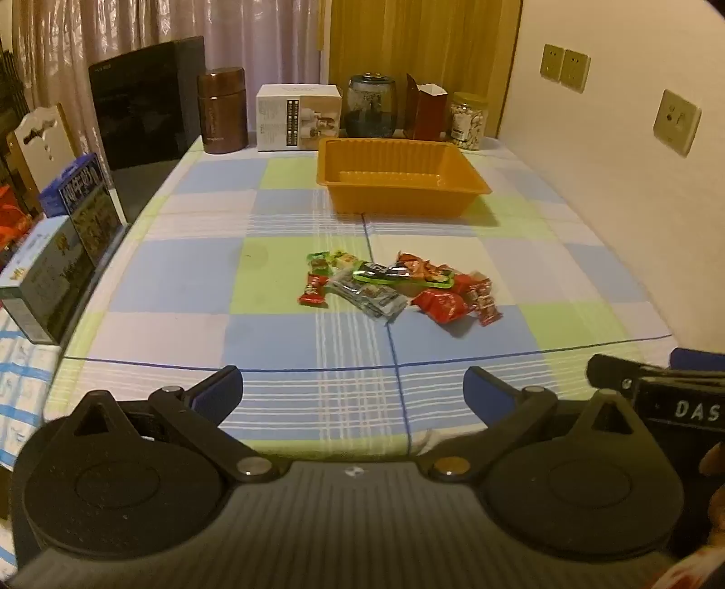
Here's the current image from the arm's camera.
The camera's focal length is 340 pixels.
the brown canister at (222, 111) camera range: 24.9 inches
estimated 3D distance, the brown canister at (222, 111) to the wall at (612, 181): 32.3 inches
the spot at pixel (423, 388) camera range: 12.4 inches
distance from camera to the orange plastic tray at (399, 200): 20.0 inches
the white box at (297, 118)–the red carton at (426, 113) distance: 11.7 inches
the red carton at (426, 113) vs the spot at pixel (601, 323) nearer: the spot at pixel (601, 323)
